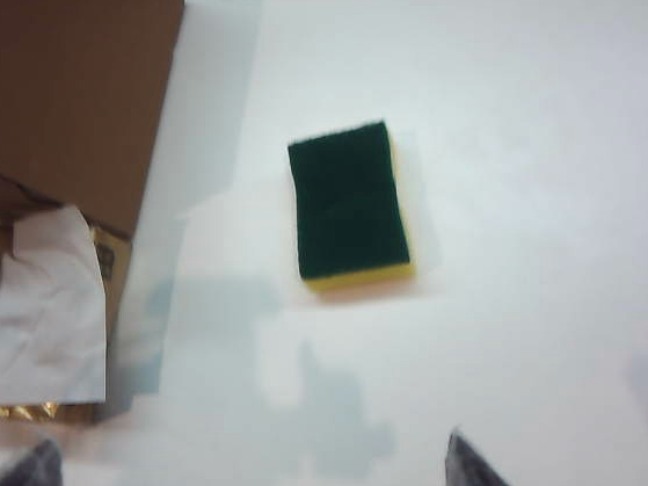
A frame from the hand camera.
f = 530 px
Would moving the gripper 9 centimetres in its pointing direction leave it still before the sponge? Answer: yes
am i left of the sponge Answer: yes
